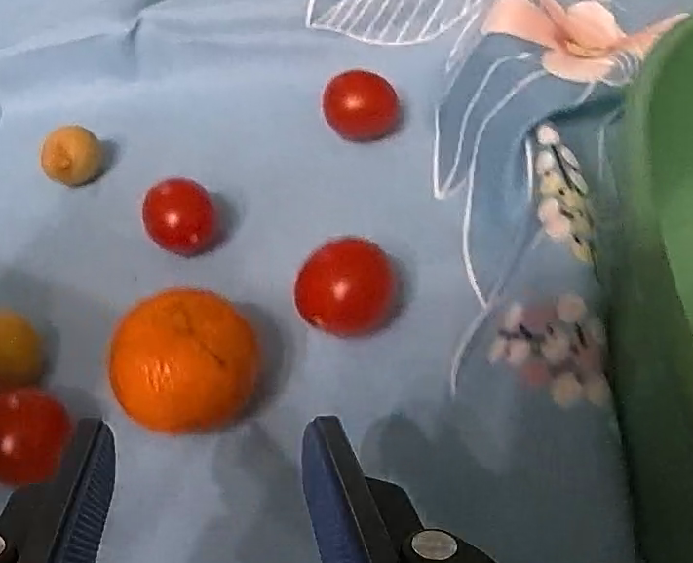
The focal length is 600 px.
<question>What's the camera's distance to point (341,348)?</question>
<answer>Depth: 17.9 centimeters.</answer>
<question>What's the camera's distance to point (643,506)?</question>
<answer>Depth: 11.0 centimeters.</answer>
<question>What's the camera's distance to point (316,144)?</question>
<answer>Depth: 23.3 centimeters.</answer>
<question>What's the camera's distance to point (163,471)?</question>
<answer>Depth: 15.9 centimeters.</answer>
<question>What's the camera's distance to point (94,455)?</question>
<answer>Depth: 9.9 centimeters.</answer>
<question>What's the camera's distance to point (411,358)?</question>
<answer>Depth: 17.4 centimeters.</answer>
